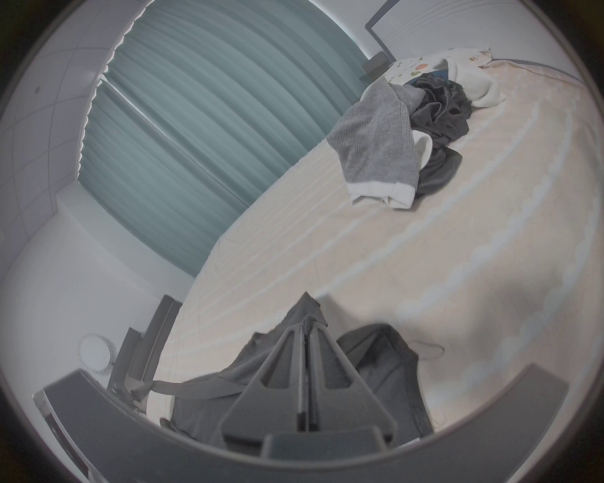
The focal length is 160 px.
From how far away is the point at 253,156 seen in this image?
4.384 ft

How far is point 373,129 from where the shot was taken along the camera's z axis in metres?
0.213

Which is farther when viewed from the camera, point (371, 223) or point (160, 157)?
point (160, 157)

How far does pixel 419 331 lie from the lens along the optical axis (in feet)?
0.360

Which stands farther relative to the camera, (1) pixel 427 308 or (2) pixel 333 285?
(2) pixel 333 285

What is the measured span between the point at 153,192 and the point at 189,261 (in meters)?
1.133

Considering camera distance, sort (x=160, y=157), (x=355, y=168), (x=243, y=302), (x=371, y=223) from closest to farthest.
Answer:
(x=371, y=223), (x=355, y=168), (x=243, y=302), (x=160, y=157)

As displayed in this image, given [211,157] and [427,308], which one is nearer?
[427,308]

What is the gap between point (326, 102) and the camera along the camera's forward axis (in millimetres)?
1086

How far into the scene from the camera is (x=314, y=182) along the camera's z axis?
0.515 m

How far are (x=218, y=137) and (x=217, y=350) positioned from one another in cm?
156.1

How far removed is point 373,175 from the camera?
0.230 meters

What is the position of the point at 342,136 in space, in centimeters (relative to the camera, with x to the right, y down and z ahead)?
(7.3, -18.9, 25.9)

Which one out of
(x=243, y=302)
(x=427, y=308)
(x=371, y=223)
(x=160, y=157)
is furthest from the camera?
(x=160, y=157)

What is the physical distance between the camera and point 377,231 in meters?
0.212

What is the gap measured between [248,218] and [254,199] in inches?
29.20

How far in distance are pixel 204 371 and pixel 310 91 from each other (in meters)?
1.701

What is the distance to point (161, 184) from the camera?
4.572 feet

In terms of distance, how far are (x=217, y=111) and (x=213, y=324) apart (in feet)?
5.049

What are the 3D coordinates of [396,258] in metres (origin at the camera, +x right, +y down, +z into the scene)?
(0.107, 0.019, 0.169)

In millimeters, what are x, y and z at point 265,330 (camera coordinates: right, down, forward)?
(-58, 145, 243)

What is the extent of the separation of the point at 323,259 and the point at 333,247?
2.5 centimetres

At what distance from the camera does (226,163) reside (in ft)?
4.454
